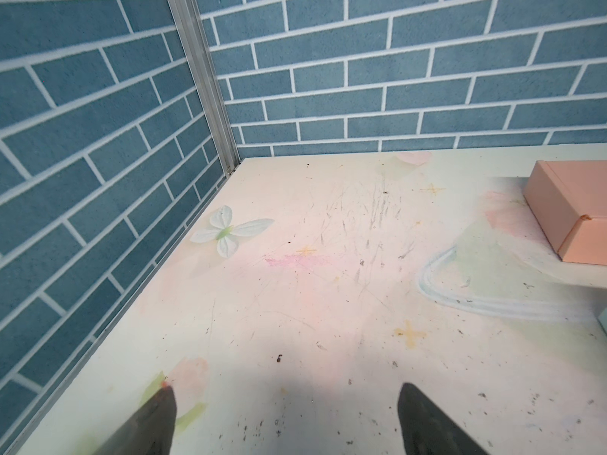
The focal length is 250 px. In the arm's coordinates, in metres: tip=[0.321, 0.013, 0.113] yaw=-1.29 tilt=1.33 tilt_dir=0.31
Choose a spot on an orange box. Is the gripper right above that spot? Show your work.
Orange box: at (584, 229)
Where the gripper would land: below the picture
Gap right in the picture ~ 0.253 m
Gap up in the picture ~ 0.134 m
Picture right, in the arm's axes = (cos(yaw), sin(yaw)) = (cos(-1.29), sin(-1.29)) = (0.277, -0.961)
Picture up, in the arm's axes = (-sin(yaw), cos(yaw)) = (0.961, 0.277)
Move = gap right * picture right + gap up * picture up = 0.253 * (0.277, -0.961) + 0.134 * (0.961, 0.277) = (0.199, -0.206) m
New position = tip + move = (0.321, 0.013) + (0.199, -0.206) = (0.520, -0.193) m
Length of the move = sqrt(0.199**2 + (-0.206)**2) = 0.286 m
Lined up (within 0.02 m)? 0.286 >= 0.02, so no
